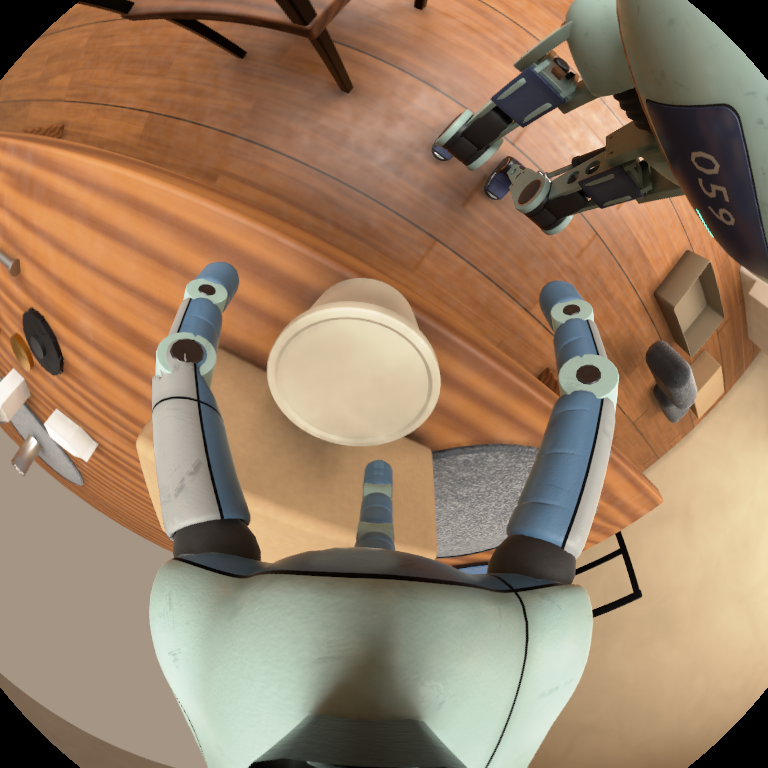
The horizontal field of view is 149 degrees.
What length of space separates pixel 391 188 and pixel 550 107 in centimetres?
62.0

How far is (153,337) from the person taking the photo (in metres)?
0.240

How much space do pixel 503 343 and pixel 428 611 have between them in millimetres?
1177

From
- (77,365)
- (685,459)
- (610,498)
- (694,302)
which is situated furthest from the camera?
(685,459)

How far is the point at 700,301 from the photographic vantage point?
83.5 centimetres

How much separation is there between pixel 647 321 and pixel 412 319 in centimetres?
145.4

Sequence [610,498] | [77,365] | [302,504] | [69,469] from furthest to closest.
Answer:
[69,469] > [610,498] > [77,365] > [302,504]

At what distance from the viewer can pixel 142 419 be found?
1.058 ft

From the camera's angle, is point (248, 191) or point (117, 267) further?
point (248, 191)

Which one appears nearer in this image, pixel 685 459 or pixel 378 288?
pixel 378 288

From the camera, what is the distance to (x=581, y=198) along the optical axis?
354mm

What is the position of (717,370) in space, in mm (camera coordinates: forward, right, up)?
(886, 1882, 76)

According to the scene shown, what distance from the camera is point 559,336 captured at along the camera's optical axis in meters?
0.084

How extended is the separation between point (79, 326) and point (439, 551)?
28.65 inches

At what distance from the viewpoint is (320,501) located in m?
0.196

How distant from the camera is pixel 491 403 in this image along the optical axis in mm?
283

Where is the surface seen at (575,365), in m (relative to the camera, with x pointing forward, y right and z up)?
(0.070, 0.053, 0.005)

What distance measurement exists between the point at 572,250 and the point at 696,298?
0.897 m

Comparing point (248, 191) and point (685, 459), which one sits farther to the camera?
point (685, 459)

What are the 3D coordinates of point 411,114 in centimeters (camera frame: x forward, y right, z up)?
(60.2, 8.0, 78.4)

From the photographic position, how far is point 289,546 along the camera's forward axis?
0.205m

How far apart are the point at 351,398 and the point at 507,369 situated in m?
0.162

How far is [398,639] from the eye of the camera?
0.019m
